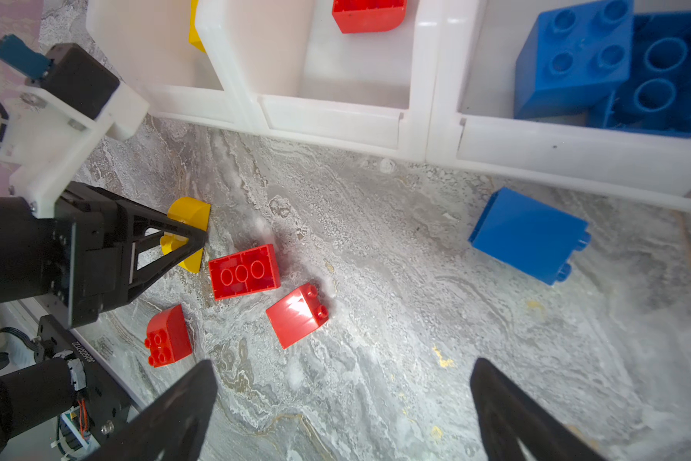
Which direction word would guide someone correctly about where the blue brick at x=645, y=114 is relative to the red lego at x=244, y=272, left or right? Return JSON.
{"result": "right"}

Which side edge of the frame is the blue lego at x=527, y=233 closest to: right or left? Return JSON.
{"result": "right"}

If you flipped this picture across its horizontal axis, on which side of the blue lego at x=527, y=233 would the blue brick at x=645, y=114 be: left or right? Return JSON.
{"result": "right"}

Suppose a person claims the blue lego at x=527, y=233 is farther from the lens than the red lego at x=244, y=272. Is that person wrong or right? Return JSON.
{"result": "wrong"}

